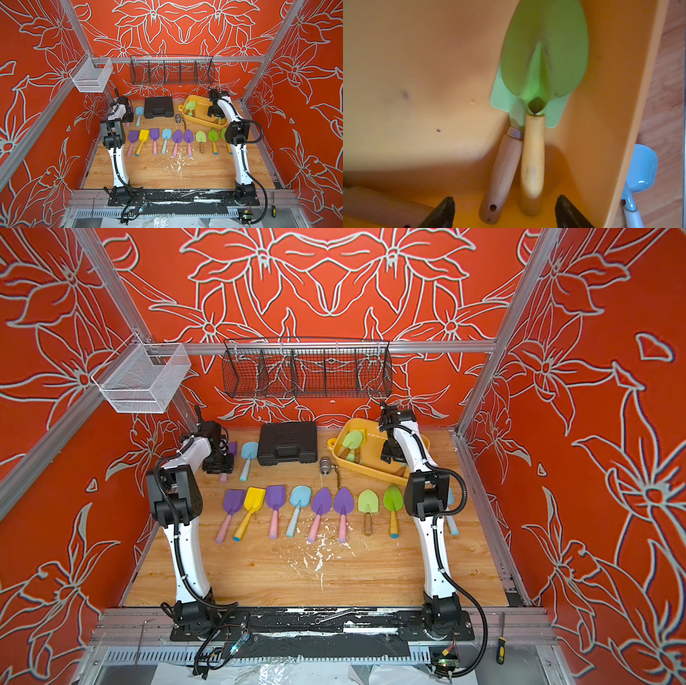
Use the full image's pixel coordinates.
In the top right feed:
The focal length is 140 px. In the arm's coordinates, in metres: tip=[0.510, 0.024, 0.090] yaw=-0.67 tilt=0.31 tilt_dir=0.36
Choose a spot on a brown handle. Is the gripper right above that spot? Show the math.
Brown handle: at (501, 175)
Spot straight below the gripper: (499, 169)
Error right in the picture ~ 0.003 m
Error up in the picture ~ -0.005 m
Picture right, in the arm's axes = (cos(yaw), sin(yaw)) = (cos(-0.67), sin(-0.67)) = (0.784, -0.621)
Picture up, in the arm's axes = (-sin(yaw), cos(yaw)) = (0.621, 0.784)
Move = error right * picture right + error up * picture up = 0.003 * (0.784, -0.621) + (-0.005) * (0.621, 0.784) = (-0.001, -0.006) m
Target = tip + move = (0.510, 0.024) + (-0.001, -0.006) = (0.509, 0.018) m
Distance to move = sqrt((-0.001)**2 + (-0.006)**2) = 0.006 m
Lined up (within 0.02 m)? 0.006 < 0.02, so yes
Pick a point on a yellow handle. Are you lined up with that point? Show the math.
Yellow handle: at (533, 157)
Spot straight below the gripper: (499, 169)
Error right in the picture ~ 0.032 m
Error up in the picture ~ 0.013 m
Picture right, in the arm's axes = (cos(yaw), sin(yaw)) = (cos(-0.67), sin(-0.67)) = (0.784, -0.621)
Picture up, in the arm's axes = (-sin(yaw), cos(yaw)) = (0.621, 0.784)
Move = error right * picture right + error up * picture up = 0.032 * (0.784, -0.621) + 0.013 * (0.621, 0.784) = (0.033, -0.010) m
Target = tip + move = (0.510, 0.024) + (0.033, -0.010) = (0.543, 0.014) m
Distance to move = sqrt(0.033**2 + (-0.010)**2) = 0.034 m
Lined up (within 0.02 m)? 0.034 >= 0.02, so no
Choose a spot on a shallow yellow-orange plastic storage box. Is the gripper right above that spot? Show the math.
Shallow yellow-orange plastic storage box: at (395, 61)
Spot straight below the gripper: (499, 169)
Error right in the picture ~ -0.086 m
Error up in the picture ~ 0.093 m
Picture right, in the arm's axes = (cos(yaw), sin(yaw)) = (cos(-0.67), sin(-0.67)) = (0.784, -0.621)
Picture up, in the arm's axes = (-sin(yaw), cos(yaw)) = (0.621, 0.784)
Move = error right * picture right + error up * picture up = -0.086 * (0.784, -0.621) + 0.093 * (0.621, 0.784) = (-0.010, 0.126) m
Target = tip + move = (0.510, 0.024) + (-0.010, 0.126) = (0.500, 0.150) m
Distance to move = sqrt((-0.010)**2 + 0.126**2) = 0.126 m
Lined up (within 0.02 m)? 0.126 >= 0.02, so no
